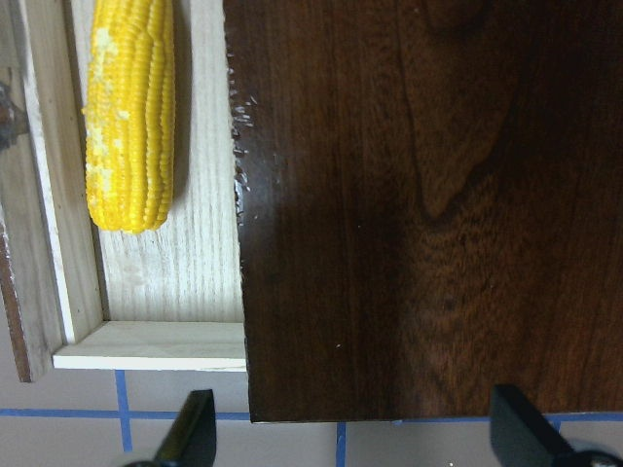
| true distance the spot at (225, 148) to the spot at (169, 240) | 3.1 inches |
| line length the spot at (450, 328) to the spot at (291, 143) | 5.1 inches |
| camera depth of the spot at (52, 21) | 10.8 inches |
